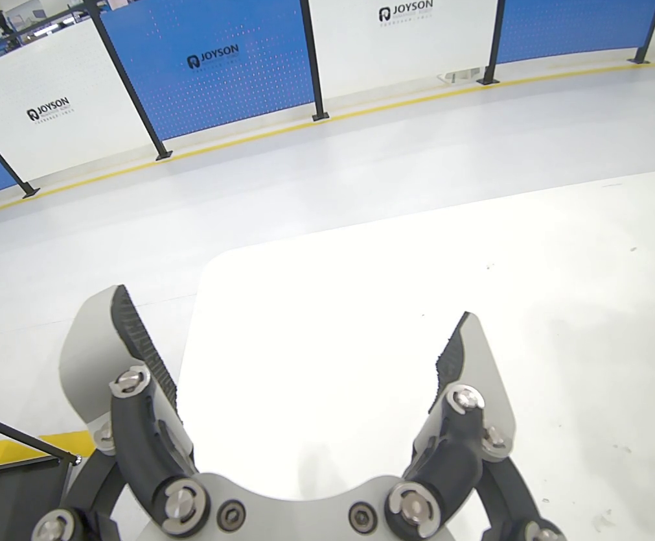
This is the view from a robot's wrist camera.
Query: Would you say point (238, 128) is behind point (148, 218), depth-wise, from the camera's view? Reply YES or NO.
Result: YES.
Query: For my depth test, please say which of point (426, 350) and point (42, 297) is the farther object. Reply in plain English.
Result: In terms of distance to the camera, between point (426, 350) and point (42, 297) the larger belongs to point (42, 297).
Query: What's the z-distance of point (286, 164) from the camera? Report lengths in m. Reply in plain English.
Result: In this image, the depth of point (286, 164) is roughly 2.27 m.
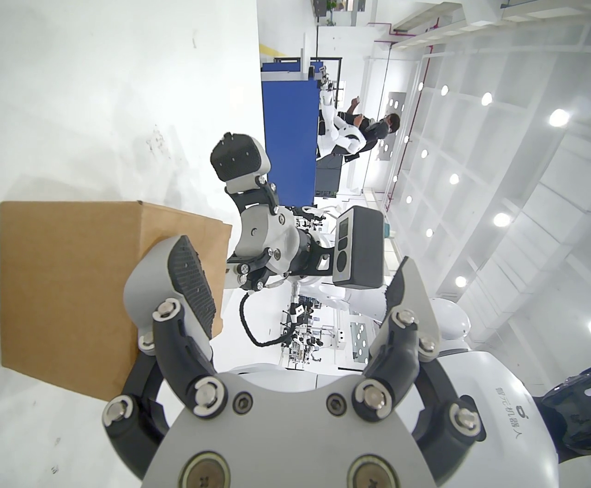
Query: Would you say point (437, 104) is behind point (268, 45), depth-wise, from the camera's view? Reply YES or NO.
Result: YES.
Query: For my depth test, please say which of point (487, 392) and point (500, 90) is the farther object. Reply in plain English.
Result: In terms of distance to the camera, between point (487, 392) and point (500, 90) the larger belongs to point (500, 90).
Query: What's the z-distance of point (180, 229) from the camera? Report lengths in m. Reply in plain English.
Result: In this image, the depth of point (180, 229) is roughly 0.11 m.
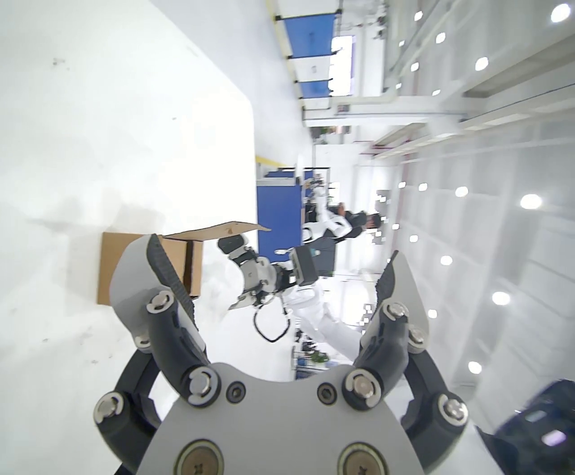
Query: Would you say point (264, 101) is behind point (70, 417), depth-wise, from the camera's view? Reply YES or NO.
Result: YES.
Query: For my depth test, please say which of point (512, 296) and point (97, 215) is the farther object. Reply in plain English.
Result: In terms of distance to the camera, between point (512, 296) and point (97, 215) the larger belongs to point (512, 296).
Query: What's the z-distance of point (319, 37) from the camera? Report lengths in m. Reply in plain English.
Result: In this image, the depth of point (319, 37) is roughly 3.71 m.
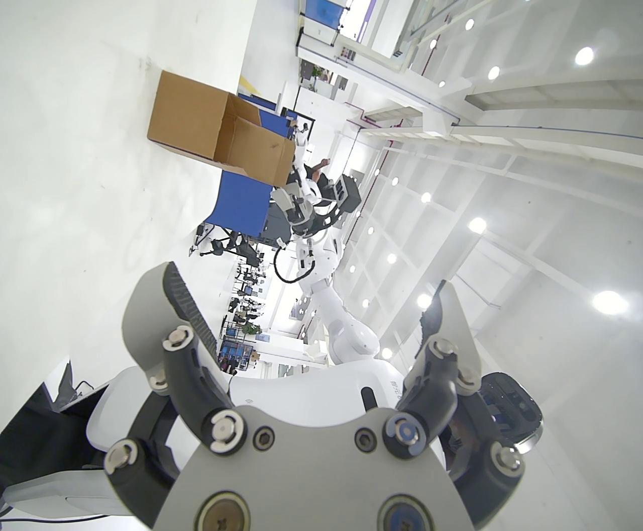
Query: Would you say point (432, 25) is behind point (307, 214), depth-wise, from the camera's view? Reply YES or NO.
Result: YES.
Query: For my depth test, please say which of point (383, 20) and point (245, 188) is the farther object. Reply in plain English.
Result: In terms of distance to the camera, between point (383, 20) and point (245, 188) the larger belongs to point (383, 20).
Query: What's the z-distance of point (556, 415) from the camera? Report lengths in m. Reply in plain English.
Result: In this image, the depth of point (556, 415) is roughly 2.96 m.
